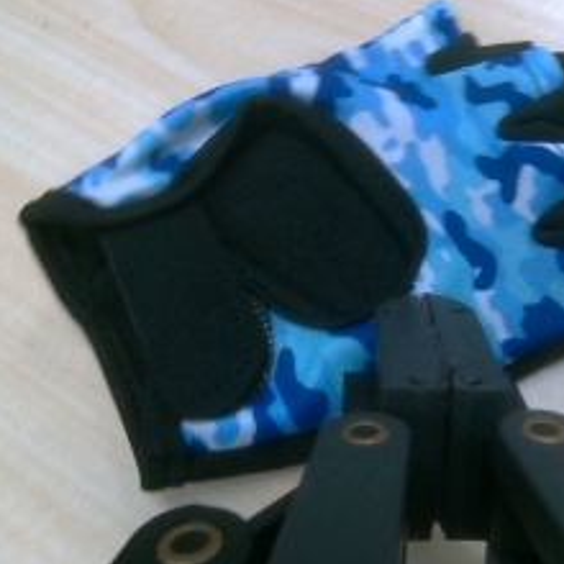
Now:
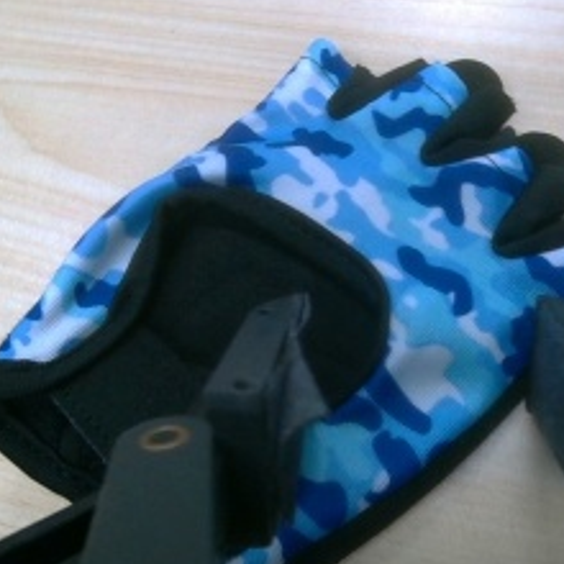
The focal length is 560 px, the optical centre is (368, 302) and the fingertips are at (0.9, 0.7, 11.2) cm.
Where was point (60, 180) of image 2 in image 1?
[158, 56]
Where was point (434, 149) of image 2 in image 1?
[511, 124]
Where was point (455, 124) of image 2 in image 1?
[540, 106]
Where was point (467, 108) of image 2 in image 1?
[558, 96]
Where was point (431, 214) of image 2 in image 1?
[487, 186]
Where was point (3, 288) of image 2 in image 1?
[84, 135]
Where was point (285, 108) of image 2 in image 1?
[387, 52]
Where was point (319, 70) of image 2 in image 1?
[430, 27]
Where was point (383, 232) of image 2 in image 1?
[437, 192]
